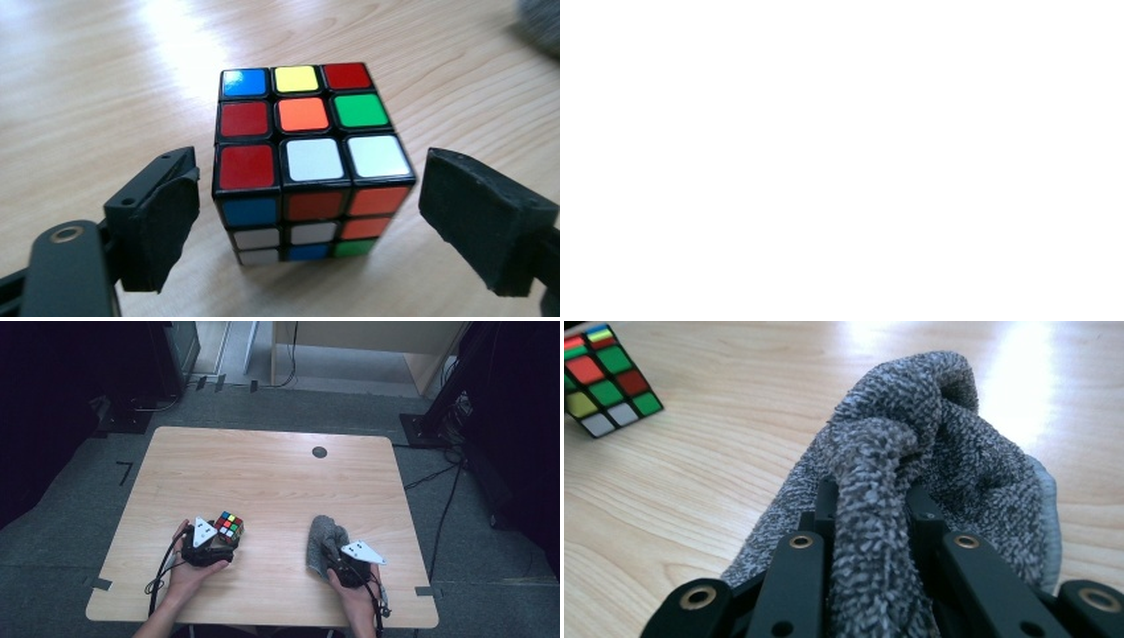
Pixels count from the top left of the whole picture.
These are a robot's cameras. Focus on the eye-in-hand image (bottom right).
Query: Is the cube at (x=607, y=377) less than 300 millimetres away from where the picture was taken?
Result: yes
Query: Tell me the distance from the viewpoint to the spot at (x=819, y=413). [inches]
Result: 8.4 inches
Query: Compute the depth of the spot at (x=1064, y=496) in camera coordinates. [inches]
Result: 5.6 inches
